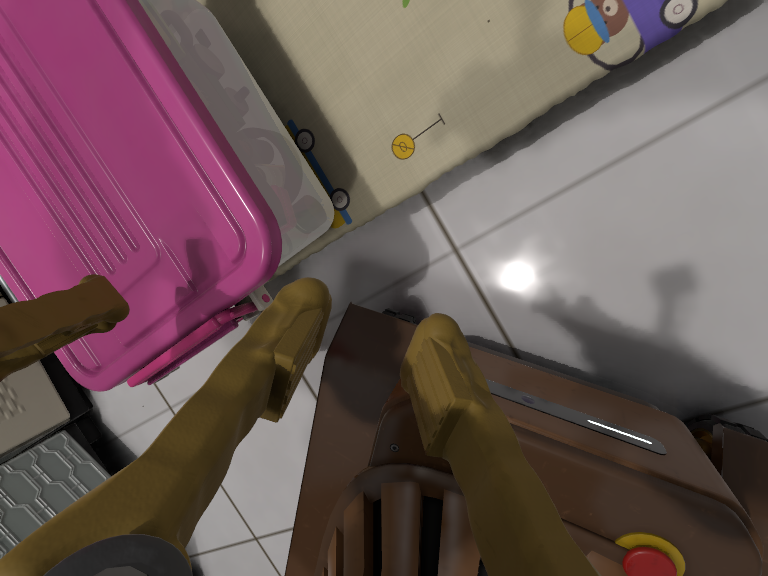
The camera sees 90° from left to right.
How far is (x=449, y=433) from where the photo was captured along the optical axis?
0.105 meters

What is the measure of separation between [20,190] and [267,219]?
234mm

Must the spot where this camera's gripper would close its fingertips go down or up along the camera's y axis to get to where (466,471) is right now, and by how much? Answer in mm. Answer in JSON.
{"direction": "down", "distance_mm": 29}

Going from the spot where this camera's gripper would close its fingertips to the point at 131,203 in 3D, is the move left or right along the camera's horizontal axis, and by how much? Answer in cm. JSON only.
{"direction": "left", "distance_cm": 18.1}

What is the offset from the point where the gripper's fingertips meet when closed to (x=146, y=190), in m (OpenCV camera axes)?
(-0.165, -0.086, 0.144)

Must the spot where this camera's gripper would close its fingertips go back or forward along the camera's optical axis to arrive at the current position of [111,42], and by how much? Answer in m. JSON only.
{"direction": "forward", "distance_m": 0.121}

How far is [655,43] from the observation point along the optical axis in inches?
12.57

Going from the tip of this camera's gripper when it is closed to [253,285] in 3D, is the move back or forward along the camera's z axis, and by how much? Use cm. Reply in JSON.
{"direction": "forward", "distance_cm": 13.6}

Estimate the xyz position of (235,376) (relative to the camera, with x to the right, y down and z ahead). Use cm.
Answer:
(-3.2, 1.9, 8.4)

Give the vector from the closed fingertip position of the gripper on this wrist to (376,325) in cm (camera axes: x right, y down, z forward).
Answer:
(-0.3, 2.5, 29.2)

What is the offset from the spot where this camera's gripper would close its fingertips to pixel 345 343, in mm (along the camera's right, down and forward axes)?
(-36, 44, 286)

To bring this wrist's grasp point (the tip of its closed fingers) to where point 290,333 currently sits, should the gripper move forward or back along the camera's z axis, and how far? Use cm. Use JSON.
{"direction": "back", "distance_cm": 3.3}

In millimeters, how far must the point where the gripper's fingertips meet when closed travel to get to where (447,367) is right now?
34

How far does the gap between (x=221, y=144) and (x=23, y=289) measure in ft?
0.852

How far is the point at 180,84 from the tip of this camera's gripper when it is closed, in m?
0.227

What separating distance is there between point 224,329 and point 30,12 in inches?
10.13

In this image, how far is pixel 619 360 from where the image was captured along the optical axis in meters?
0.444

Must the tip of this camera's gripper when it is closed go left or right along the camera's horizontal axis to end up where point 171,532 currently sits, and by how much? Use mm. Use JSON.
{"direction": "left", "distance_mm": 25}

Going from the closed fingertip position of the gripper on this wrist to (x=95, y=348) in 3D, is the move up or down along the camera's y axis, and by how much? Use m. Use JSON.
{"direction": "down", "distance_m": 0.038}

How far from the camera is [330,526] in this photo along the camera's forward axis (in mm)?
374
